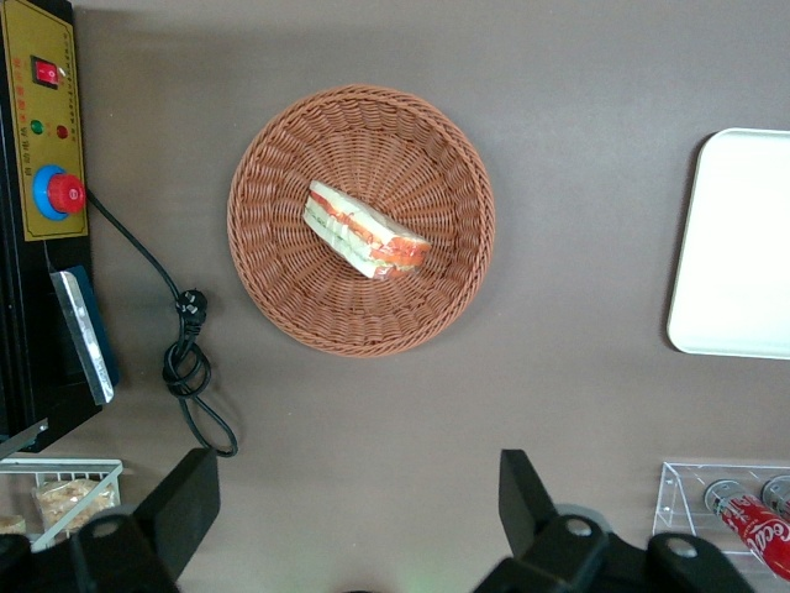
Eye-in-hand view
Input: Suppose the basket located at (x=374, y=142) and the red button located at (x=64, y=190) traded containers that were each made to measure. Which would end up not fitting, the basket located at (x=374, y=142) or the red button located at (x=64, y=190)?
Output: The basket.
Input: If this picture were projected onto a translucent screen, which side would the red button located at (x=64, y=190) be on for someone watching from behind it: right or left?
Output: Right.
